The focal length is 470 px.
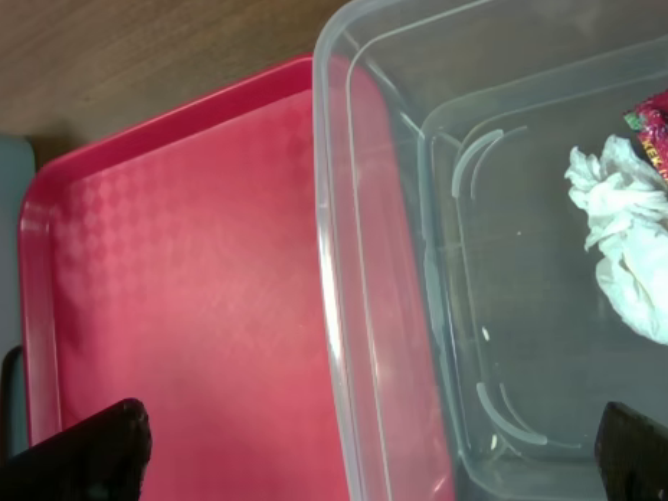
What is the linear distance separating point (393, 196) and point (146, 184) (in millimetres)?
207

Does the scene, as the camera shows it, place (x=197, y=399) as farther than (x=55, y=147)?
No

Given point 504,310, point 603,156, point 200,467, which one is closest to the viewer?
point 603,156

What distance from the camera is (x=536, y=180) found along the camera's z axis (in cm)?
21.0

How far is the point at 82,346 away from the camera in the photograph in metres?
0.342

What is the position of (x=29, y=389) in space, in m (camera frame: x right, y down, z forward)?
(-0.212, 0.097, 0.343)

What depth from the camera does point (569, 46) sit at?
178mm

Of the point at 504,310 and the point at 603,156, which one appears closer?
the point at 603,156

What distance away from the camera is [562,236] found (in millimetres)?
203

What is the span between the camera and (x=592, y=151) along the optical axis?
0.653 feet

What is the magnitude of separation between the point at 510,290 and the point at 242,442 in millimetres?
175

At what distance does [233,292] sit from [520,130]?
0.184 metres

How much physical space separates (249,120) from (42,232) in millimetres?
193

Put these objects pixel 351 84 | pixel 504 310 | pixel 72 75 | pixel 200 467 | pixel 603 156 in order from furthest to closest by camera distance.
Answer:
pixel 72 75 → pixel 200 467 → pixel 504 310 → pixel 603 156 → pixel 351 84

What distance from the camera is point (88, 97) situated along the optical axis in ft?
1.203

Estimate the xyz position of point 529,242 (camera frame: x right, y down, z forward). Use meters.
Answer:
(0.091, -0.004, 0.210)

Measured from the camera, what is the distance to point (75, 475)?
76mm

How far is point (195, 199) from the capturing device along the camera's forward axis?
12.01 inches

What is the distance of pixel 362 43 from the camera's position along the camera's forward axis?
0.499 ft

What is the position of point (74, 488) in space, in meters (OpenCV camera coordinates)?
(-0.040, 0.037, 0.076)

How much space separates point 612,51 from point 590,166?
5.4cm

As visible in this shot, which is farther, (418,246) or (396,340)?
(418,246)

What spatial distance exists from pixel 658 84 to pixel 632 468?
0.180 m
